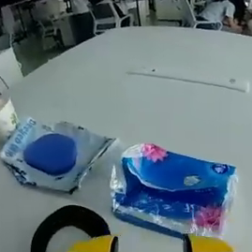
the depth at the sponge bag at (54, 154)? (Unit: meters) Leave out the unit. 0.294
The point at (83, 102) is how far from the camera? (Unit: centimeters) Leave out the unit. 42.1
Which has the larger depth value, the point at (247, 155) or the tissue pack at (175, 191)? point at (247, 155)
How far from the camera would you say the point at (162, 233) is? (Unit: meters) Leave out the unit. 0.181
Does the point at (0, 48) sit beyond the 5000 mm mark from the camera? no
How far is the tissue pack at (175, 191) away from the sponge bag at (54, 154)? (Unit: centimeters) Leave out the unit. 19.3
